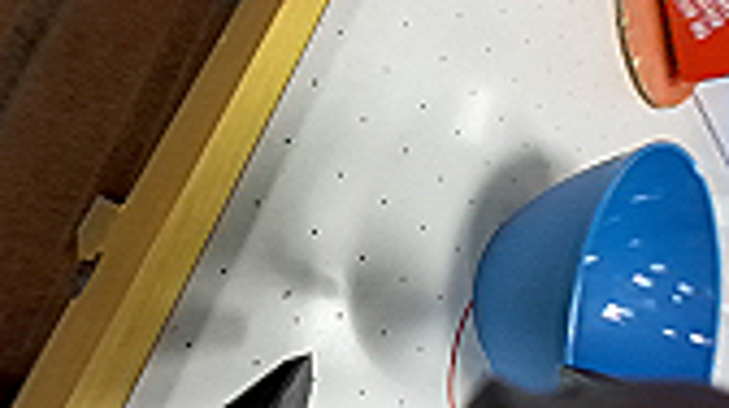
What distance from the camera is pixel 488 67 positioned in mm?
205

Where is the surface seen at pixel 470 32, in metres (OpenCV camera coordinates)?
(0.054, -0.087, 0.197)

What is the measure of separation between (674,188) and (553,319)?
123 mm

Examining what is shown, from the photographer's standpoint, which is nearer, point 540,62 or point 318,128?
point 318,128

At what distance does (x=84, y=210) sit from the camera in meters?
0.74

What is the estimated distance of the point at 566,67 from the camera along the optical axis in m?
0.25

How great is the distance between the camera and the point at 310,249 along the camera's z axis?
0.15 m

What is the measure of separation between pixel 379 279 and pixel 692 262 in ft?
0.60

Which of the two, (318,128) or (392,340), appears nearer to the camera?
(318,128)

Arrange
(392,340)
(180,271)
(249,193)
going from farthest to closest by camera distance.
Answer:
(392,340) > (249,193) > (180,271)

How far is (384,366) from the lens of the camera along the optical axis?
173 mm

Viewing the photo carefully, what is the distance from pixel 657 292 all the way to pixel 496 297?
12.5 cm

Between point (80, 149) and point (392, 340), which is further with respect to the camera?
point (80, 149)

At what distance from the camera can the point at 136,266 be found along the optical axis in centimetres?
10.9

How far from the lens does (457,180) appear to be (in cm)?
19.5

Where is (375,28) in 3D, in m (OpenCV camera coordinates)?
(0.005, -0.074, 0.165)

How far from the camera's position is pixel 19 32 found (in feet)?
2.24

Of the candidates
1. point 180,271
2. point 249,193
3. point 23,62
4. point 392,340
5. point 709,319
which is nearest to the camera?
point 180,271

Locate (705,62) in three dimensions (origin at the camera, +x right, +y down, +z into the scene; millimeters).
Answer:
(254, -105, 291)

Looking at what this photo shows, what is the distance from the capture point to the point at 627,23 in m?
0.28

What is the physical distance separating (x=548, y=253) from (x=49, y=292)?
865 mm

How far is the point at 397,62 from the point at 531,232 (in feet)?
0.31

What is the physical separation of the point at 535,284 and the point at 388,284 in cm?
6.0
